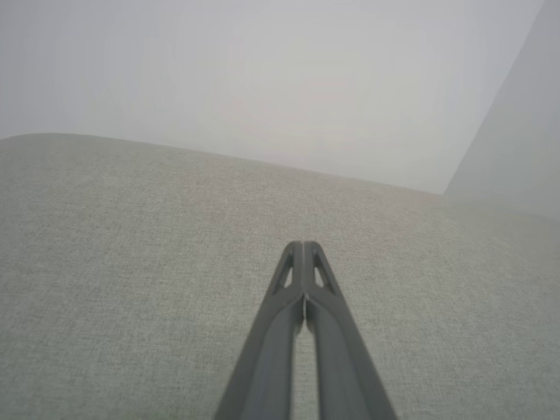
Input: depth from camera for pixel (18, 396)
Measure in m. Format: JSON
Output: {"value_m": 0.164}
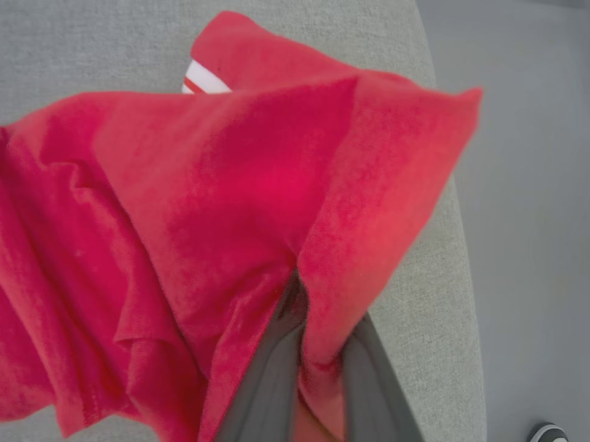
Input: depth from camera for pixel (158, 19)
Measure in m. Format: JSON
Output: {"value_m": 0.190}
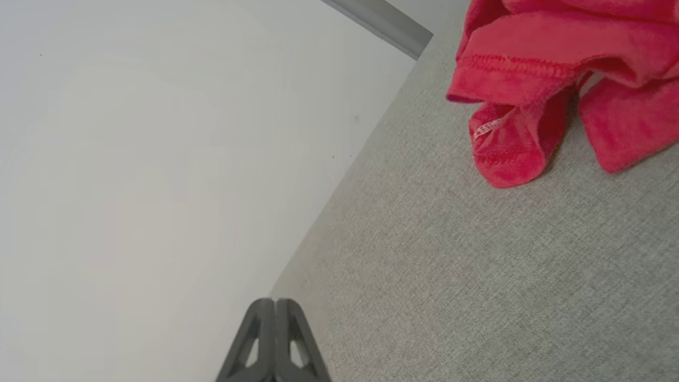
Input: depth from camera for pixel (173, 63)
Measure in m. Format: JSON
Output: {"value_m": 0.541}
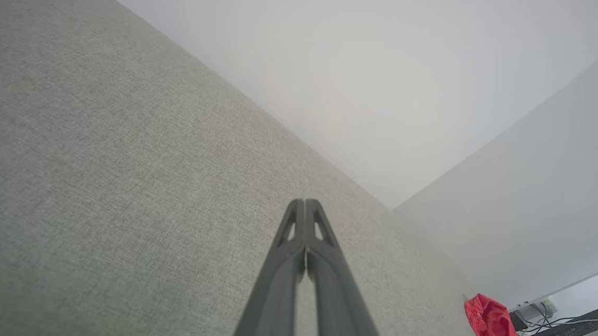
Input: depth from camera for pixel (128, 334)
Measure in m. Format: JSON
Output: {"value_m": 0.146}
